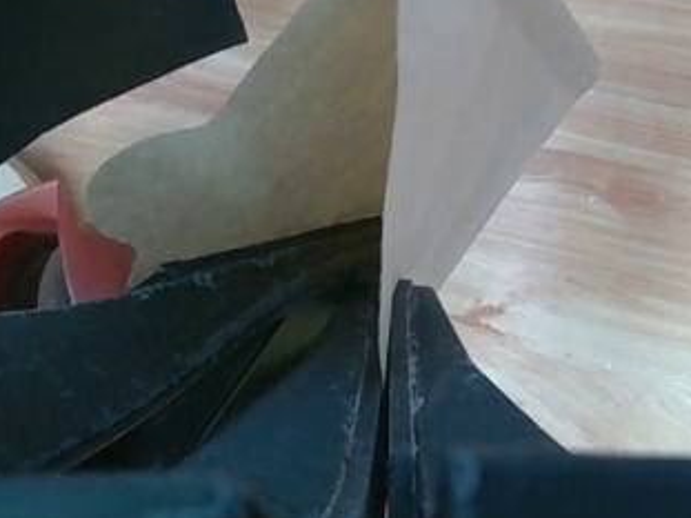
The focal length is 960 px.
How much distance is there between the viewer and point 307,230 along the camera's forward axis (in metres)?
0.138

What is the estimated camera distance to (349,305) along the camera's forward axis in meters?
0.128

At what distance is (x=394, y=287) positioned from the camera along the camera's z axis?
5.32 inches

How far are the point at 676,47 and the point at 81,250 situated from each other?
0.219m

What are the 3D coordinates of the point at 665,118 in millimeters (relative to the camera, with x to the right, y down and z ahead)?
(117, -51, 342)

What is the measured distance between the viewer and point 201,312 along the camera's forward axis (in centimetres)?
11.5

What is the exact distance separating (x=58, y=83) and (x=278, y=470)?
0.354ft

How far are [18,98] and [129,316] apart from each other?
7.1 cm

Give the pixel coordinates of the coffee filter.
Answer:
(412,83)

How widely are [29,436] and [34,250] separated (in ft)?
0.903

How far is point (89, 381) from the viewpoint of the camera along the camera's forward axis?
9.8 centimetres

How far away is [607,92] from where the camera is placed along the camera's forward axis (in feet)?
1.148

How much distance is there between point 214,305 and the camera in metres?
0.117

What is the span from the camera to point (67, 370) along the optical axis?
0.097 metres

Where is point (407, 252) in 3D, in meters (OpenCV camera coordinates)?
(0.009, -0.001, 0.139)

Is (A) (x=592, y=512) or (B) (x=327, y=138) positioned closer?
(A) (x=592, y=512)
